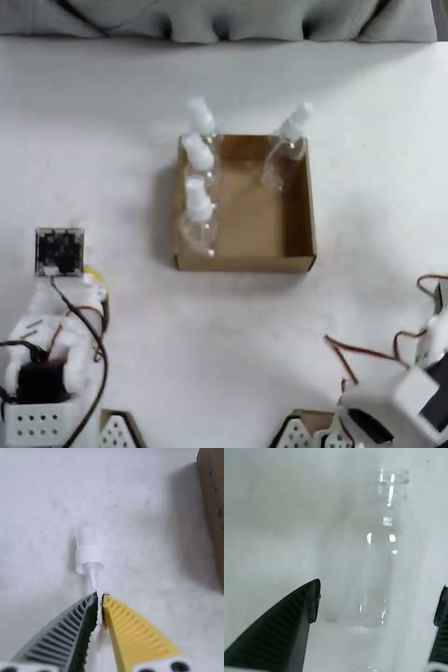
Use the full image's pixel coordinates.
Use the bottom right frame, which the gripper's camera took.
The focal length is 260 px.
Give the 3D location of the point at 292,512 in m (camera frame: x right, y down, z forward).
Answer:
(-0.026, -0.029, 0.162)

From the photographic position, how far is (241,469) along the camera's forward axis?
0.156 m

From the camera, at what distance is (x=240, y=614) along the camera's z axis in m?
0.196

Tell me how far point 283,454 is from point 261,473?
0.017 metres

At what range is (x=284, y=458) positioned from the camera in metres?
0.151

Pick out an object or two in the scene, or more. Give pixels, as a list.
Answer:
- capless bottle (378, 596)

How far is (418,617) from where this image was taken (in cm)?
17.9

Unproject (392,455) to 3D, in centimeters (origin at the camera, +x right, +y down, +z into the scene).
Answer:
(3.1, -5.7, 14.3)

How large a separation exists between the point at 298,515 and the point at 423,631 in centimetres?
11.6

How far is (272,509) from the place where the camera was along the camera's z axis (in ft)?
0.533

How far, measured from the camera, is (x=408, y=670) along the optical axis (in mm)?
196

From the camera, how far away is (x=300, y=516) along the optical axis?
0.162m

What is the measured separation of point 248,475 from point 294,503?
3.1 centimetres

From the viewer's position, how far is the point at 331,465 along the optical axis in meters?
0.149
